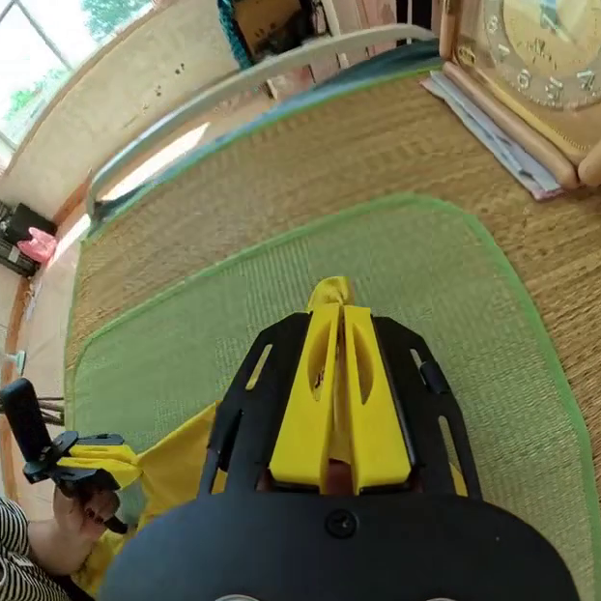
front-most of the spot at x=509, y=278, the spot at x=233, y=292: the spot at x=509, y=278
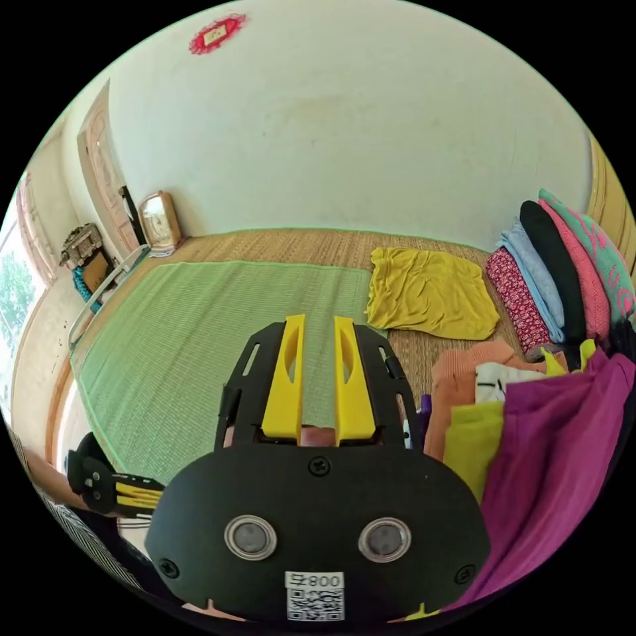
front-most of the spot at x=217, y=203, the spot at x=359, y=302: the spot at x=359, y=302
